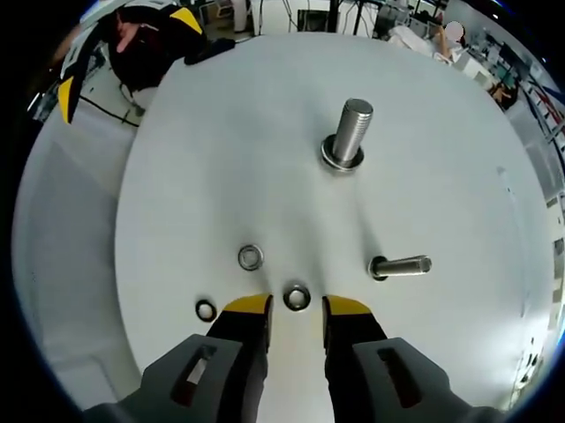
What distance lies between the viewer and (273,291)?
0.413 ft

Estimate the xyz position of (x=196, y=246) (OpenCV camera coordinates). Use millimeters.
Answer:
(-75, 25, 137)

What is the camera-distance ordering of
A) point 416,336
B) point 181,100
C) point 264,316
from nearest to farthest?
point 264,316 < point 416,336 < point 181,100

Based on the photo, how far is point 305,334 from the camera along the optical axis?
115 millimetres

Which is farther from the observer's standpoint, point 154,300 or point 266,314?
point 154,300

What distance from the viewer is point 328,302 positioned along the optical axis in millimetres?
93

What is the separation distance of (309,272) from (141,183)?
0.640 feet

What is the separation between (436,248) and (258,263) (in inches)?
6.22

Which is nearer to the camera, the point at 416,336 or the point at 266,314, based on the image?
the point at 266,314

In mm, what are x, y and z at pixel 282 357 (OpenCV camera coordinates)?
(-5, 105, 110)

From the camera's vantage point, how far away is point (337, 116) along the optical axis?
17.7cm

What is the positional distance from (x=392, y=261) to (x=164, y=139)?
0.257 m

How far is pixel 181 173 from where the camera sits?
15.8cm

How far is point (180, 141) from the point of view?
0.172 meters

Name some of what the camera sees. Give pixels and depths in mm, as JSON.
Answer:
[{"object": "large bolt", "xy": [346, 132], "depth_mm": 111}, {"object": "small bolt", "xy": [402, 265], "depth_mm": 90}]

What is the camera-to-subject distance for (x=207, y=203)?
148 mm

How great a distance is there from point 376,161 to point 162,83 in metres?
0.389

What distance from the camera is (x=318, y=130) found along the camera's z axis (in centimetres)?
17.0
